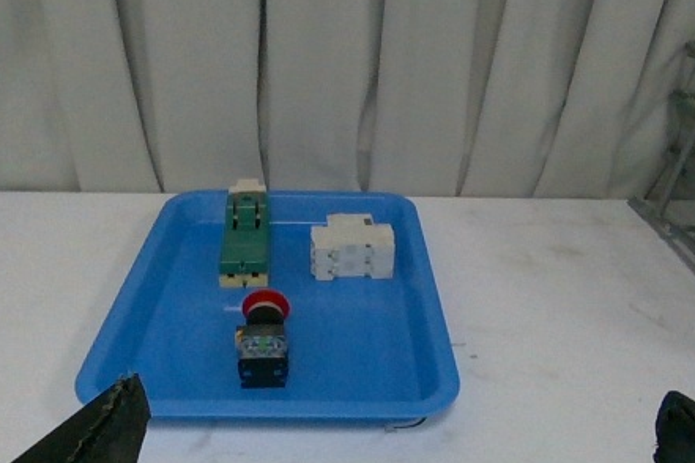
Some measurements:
How far in front of the tool tip does the blue tray at [371, 355] sit along the gripper's axis, ignoring sideways offset? Tell me briefly.
31.4 cm forward.
